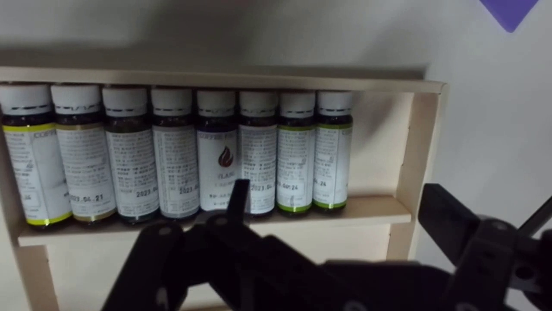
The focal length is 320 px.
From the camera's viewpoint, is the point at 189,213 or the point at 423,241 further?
the point at 423,241

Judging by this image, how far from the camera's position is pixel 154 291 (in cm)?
8.1

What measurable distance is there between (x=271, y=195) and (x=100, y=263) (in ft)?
0.406

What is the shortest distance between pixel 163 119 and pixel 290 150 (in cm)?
7.6

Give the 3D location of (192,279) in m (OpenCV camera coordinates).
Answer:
(-0.031, 0.044, 0.115)

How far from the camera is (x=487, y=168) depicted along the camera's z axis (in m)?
0.250

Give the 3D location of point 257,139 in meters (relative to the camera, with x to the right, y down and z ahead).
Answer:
(-0.012, -0.010, 0.186)

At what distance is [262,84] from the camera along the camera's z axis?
17.8 centimetres

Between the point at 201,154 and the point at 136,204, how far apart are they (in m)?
0.048

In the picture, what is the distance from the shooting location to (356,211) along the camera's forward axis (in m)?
0.222

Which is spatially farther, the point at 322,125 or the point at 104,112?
the point at 322,125

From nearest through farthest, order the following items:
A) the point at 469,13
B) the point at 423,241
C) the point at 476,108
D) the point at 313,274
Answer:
the point at 313,274 → the point at 469,13 → the point at 476,108 → the point at 423,241

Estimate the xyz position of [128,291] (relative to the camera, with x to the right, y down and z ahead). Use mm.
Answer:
(-38, 35, 81)

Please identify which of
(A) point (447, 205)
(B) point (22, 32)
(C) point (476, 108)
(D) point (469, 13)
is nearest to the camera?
(A) point (447, 205)

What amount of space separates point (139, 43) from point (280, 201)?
0.126m

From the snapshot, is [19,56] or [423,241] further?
[423,241]

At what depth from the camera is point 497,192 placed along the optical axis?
260 mm

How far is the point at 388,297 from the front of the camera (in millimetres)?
83

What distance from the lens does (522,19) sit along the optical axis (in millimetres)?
215

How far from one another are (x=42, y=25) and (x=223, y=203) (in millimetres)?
135

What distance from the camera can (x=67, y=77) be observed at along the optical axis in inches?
6.15

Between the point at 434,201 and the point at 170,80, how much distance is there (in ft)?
0.473

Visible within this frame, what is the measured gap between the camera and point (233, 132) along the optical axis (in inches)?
7.29
